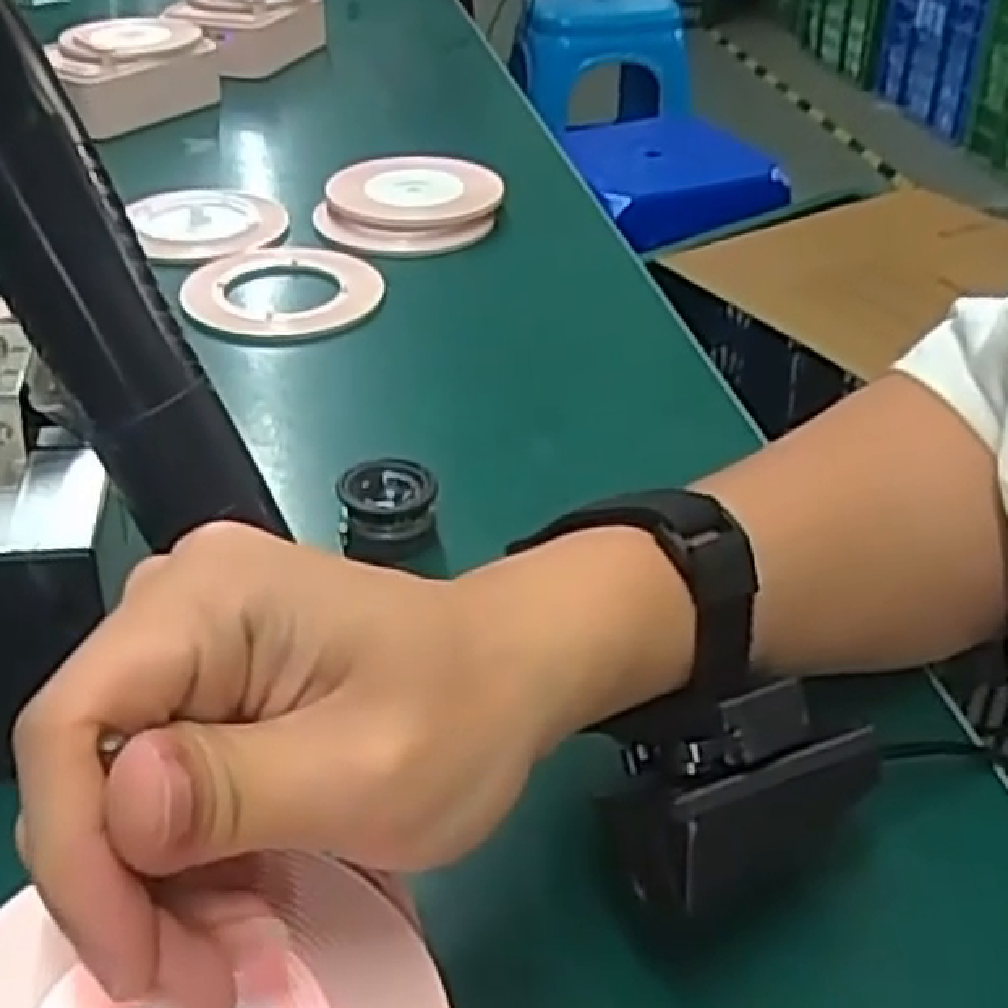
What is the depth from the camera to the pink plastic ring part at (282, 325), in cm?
63.0
